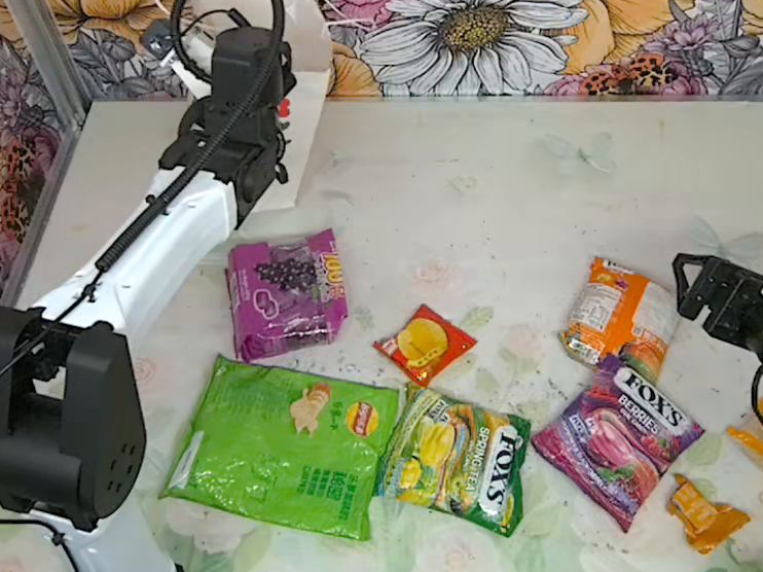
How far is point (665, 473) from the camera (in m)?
0.86
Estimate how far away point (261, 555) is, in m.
0.81
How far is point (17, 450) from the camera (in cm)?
47.8
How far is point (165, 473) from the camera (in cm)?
85.0
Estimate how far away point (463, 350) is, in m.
0.95
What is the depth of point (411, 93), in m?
1.26
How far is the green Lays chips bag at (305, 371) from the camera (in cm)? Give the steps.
Opposite edges: (209, 354), (401, 388)
Real size ≈ 23.2 cm
Size in pixels = √((401 − 209)² + (388 − 354)²) = 195 px
Focal length ≈ 780 px
Depth = focal length × real size ÷ size in pixels = 780 × 23.2 ÷ 195 = 92.8 cm
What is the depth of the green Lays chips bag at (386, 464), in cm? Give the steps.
Opposite edges: (370, 541), (401, 388)
Real size ≈ 17.1 cm
Size in pixels = √((401 − 370)² + (541 − 388)²) = 156 px
Depth = focal length × real size ÷ size in pixels = 780 × 17.1 ÷ 156 = 85.5 cm
